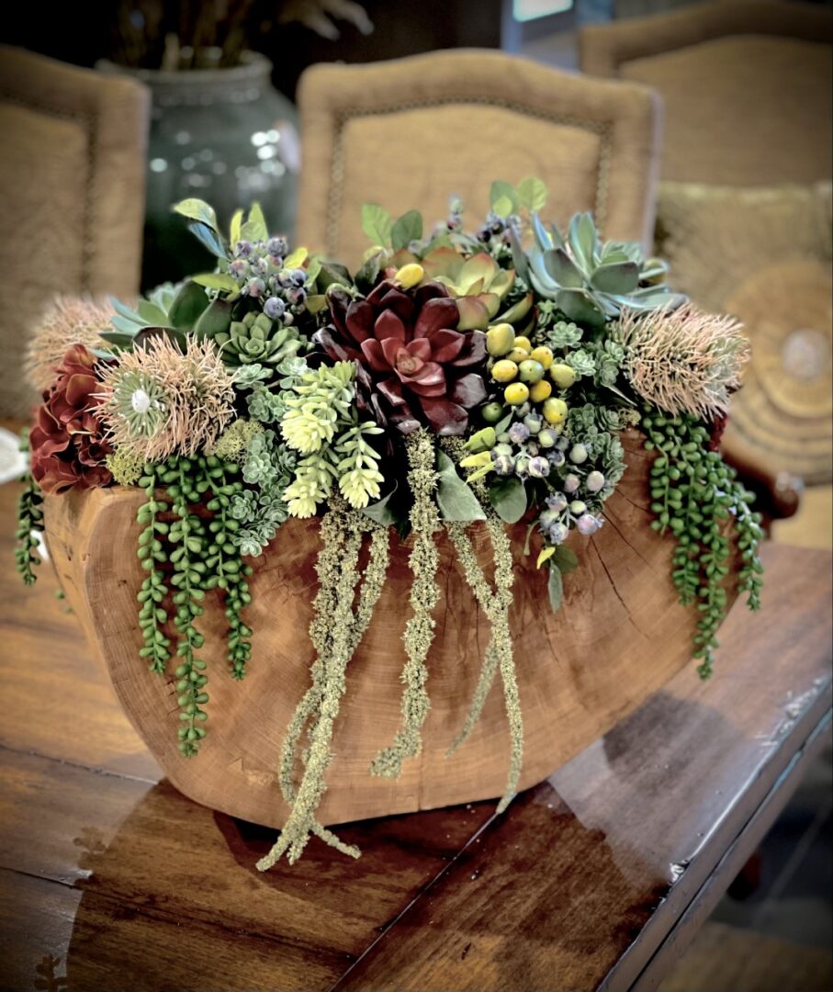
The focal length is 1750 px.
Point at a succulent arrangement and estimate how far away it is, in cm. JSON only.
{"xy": [387, 441], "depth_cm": 124.1}
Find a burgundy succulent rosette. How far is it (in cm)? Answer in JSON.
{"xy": [408, 355], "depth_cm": 123.6}
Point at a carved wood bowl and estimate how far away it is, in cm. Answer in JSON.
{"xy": [253, 715], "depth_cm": 132.7}
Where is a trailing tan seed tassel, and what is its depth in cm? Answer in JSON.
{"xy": [330, 671], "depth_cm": 128.3}
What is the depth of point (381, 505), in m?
1.228
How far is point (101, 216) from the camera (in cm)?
252.8
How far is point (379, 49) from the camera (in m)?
3.380
